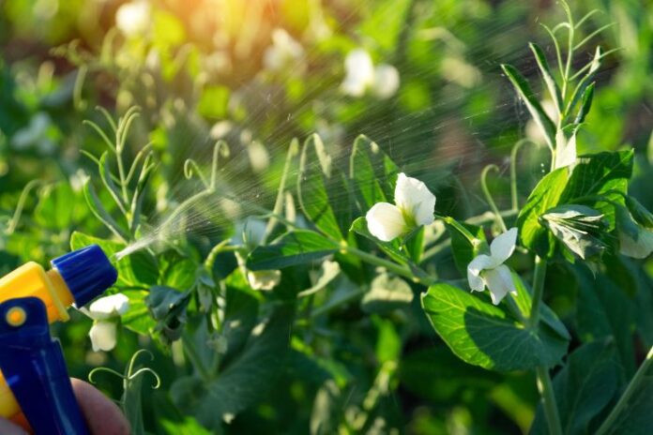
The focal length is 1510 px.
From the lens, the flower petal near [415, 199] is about 669 mm away.
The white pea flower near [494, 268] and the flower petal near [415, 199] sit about 47 mm from each other.
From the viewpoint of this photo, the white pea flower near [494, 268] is 661 mm away.
